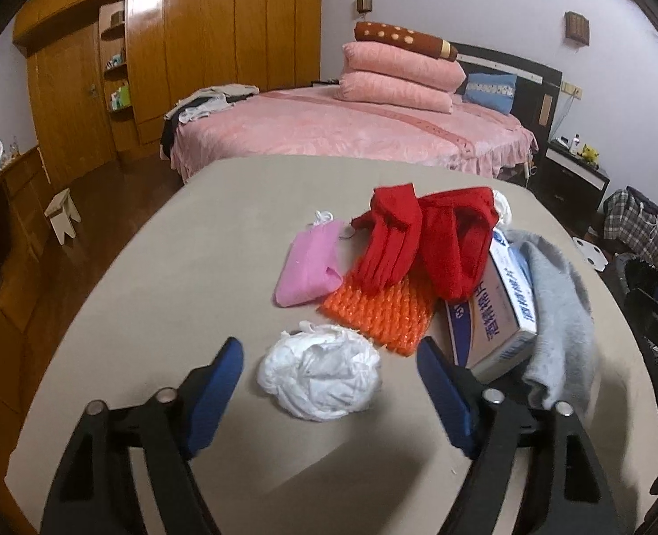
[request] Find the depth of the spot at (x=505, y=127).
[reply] The spot at (x=505, y=127) lies at roughly 123.8 cm from the camera.
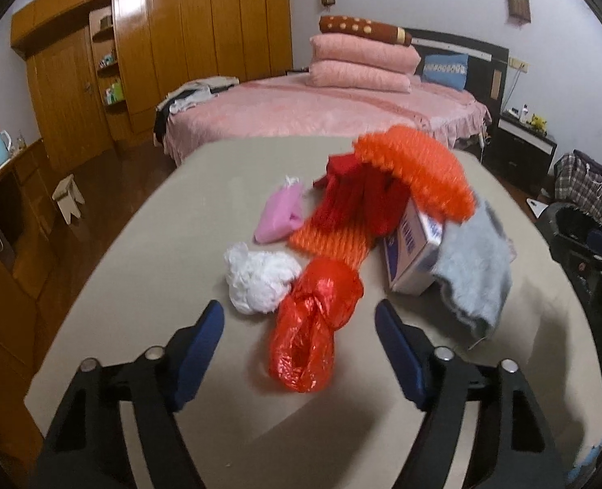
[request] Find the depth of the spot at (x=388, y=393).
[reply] The spot at (x=388, y=393) lies at roughly 13.5 cm from the camera.
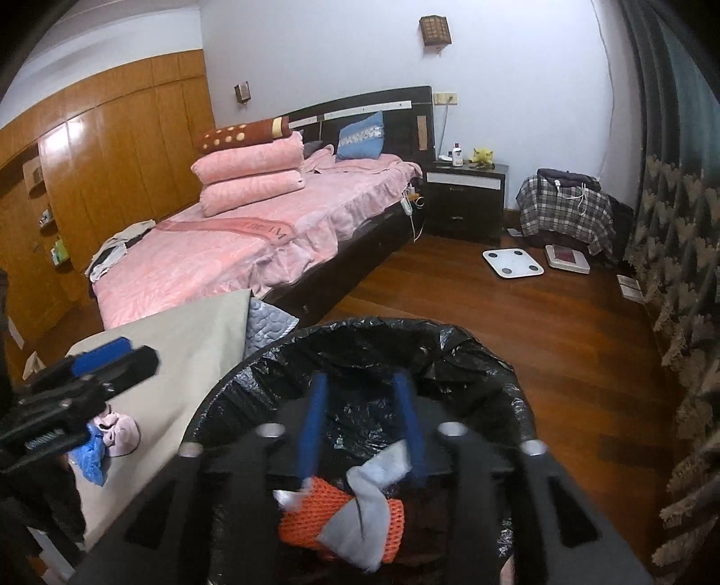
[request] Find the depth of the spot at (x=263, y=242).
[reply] The spot at (x=263, y=242) lies at roughly 89.3 cm from the camera.
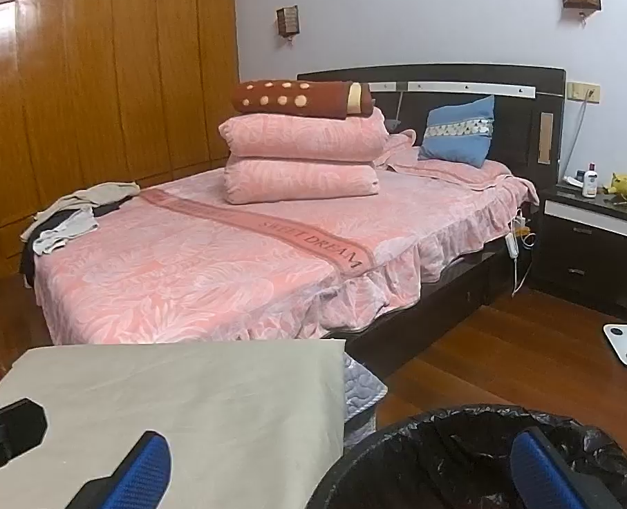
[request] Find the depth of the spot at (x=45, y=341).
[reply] The spot at (x=45, y=341) lies at roughly 181.8 cm from the camera.
